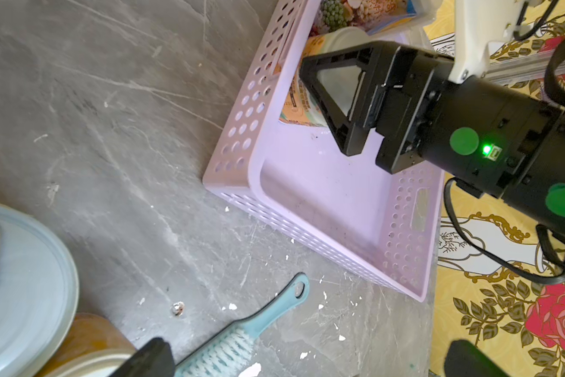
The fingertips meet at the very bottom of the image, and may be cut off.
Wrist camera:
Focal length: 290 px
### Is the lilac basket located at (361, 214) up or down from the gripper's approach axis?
Move the gripper down.

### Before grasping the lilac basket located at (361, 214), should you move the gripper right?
Yep

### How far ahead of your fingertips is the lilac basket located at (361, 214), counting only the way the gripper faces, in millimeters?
That'd be 301 mm.

